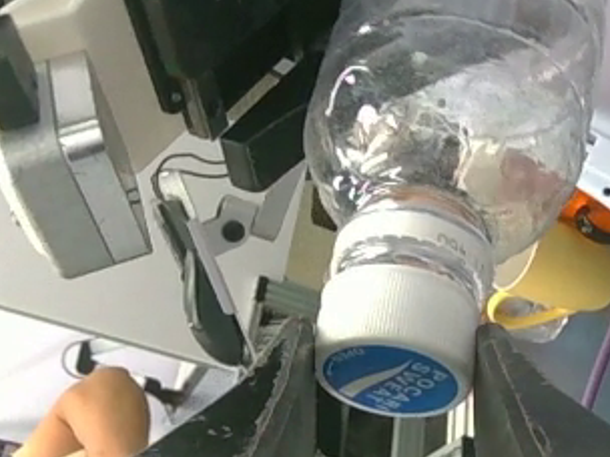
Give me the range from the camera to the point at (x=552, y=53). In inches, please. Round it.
Roughly 7 in.

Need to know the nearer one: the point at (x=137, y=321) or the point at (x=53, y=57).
The point at (x=53, y=57).

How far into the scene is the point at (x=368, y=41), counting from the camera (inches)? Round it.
Roughly 7 in.

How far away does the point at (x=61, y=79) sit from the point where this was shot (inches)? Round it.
Roughly 7 in.

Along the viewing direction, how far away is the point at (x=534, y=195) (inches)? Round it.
Roughly 7 in.

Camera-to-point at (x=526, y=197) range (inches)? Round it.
Roughly 7 in.

